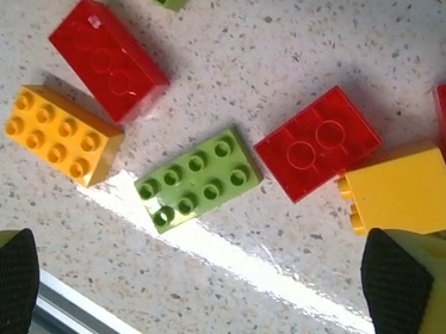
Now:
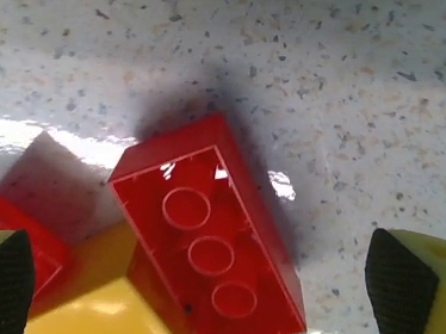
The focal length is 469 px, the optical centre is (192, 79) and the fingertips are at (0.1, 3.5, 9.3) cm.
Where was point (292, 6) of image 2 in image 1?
out of view
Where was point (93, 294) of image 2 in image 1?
[411, 156]
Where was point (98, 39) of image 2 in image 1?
[430, 14]
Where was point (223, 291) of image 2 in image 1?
out of view
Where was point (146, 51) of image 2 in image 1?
out of view
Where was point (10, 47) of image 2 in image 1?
[366, 9]
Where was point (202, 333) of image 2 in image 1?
out of view
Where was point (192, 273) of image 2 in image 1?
out of view
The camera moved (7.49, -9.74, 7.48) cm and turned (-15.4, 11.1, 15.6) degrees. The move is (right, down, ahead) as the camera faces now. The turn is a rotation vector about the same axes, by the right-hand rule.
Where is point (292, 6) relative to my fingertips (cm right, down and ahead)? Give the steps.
In image 1: out of view, so can't triangulate
Depth ≈ 12.4 cm
Right of the camera = (x − centre x) × depth ÷ focal length = (292 − 192) × 12.4 ÷ 469 = 2.6 cm
Down from the camera = (y − centre y) × depth ÷ focal length = (6 − 79) × 12.4 ÷ 469 = -1.9 cm
From the fingertips = (right, down, depth) − fingertips = (2.6, -1.9, 12.4) − (0.1, 3.5, 9.3) = (2.5, -5.4, 3.1) cm
Would closing now pinch that exact spot? no
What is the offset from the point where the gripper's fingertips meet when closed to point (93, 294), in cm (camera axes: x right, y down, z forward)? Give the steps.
In image 1: (411, 156)
Lens distortion: small
With the camera's turn undone = (411, 156) rotated by (15.4, -11.1, -15.6) degrees = (305, -17)
Shift in y = -17 − 294 = -311 px
Pixels from centre = -17 − 79 = -96 px
Depth = (focal length × move down − pixels from centre × move ahead) ÷ shift = (469 × (-9.74) − (-96) × 7.48) ÷ (-311) = (-4568.06 − (-718.08)) ÷ (-311) = -3849.98 ÷ (-311) = 12.4 cm
Right of the camera = (x − centre x) × depth ÷ focal length = (93 − 192) × 12.4 ÷ 469 = -2.6 cm
Down from the camera = (y − centre y) × depth ÷ focal length = (294 − 79) × 12.4 ÷ 469 = 5.7 cm
From the fingertips = (right, down, depth) − fingertips = (-2.6, 5.7, 12.4) − (0.1, 3.5, 9.3) = (-2.7, 2.2, 3.1) cm
Would closing now pinch that exact spot? no
